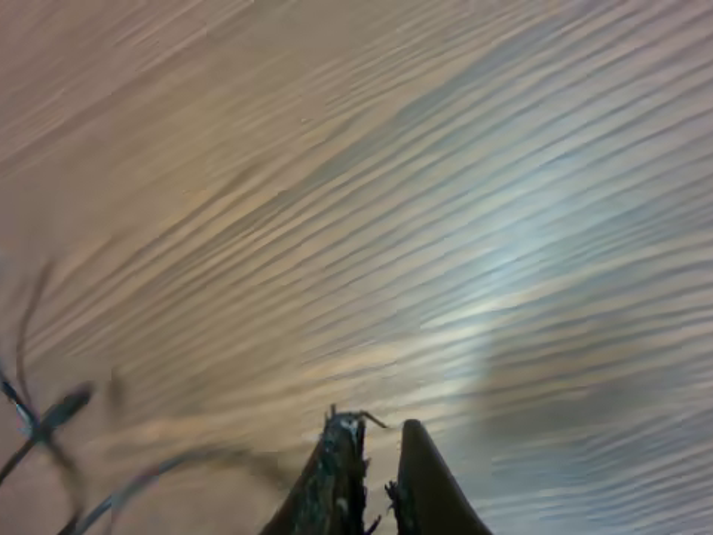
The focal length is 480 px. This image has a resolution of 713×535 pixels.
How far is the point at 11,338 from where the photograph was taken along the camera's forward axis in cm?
34.7

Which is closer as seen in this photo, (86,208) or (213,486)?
(213,486)

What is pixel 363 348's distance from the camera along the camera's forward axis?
25.2cm

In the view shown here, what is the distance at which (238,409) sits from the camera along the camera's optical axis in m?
0.277

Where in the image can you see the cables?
(24, 412)

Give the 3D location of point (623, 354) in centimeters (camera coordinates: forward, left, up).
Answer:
(20.7, -12.0, -3.9)

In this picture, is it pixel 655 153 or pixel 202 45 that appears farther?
pixel 202 45

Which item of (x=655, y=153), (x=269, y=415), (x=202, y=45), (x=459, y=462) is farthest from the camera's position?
(x=202, y=45)

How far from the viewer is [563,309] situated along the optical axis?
217 mm

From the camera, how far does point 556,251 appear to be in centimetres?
22.0

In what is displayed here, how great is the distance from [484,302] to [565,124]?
0.094 metres

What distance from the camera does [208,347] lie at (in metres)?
0.287

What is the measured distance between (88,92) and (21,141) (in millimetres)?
67

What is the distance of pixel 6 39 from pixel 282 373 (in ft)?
1.077

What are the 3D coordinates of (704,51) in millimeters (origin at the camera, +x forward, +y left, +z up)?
(202, -156, 97)

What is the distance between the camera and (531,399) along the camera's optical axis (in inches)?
8.67

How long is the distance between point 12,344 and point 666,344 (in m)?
0.398

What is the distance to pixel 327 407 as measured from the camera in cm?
25.7
